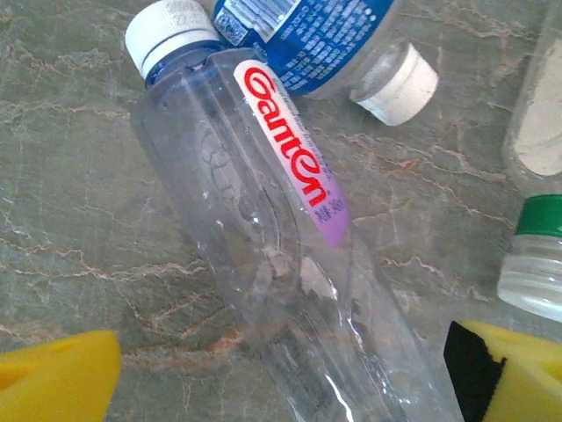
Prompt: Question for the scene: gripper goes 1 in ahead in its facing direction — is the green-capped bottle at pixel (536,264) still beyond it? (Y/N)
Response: Y.

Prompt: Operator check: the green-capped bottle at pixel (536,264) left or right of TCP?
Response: Right.

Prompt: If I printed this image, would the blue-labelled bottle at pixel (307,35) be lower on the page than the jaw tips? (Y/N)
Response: N.

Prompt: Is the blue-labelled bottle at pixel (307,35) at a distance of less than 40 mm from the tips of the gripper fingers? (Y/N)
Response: N.

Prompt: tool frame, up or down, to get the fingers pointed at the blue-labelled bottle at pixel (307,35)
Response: Up.

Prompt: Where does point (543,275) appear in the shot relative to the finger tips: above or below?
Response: Above.

